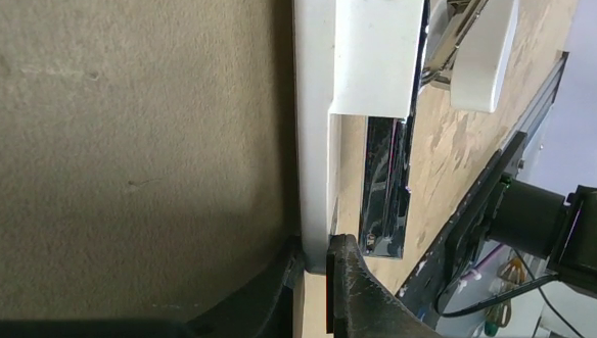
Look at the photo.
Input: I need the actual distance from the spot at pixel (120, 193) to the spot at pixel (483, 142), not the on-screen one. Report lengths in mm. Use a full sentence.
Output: The real-world distance between the spot at pixel (120, 193) and the spot at pixel (483, 142) is approximately 318 millimeters.
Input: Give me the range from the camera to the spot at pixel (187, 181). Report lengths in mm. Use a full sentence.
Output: Measured from the camera, the spot at pixel (187, 181) is 105 millimeters away.
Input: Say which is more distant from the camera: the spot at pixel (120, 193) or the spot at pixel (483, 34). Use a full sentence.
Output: Comparing how far the spot at pixel (120, 193) and the spot at pixel (483, 34) are from the camera, the farther is the spot at pixel (483, 34).
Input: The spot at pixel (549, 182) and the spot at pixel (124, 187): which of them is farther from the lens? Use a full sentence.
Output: Of the spot at pixel (549, 182) and the spot at pixel (124, 187), the camera is farther from the spot at pixel (549, 182).
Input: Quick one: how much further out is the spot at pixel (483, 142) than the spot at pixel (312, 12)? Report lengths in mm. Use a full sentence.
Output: The spot at pixel (483, 142) sits deeper in the scene than the spot at pixel (312, 12), by 251 millimeters.
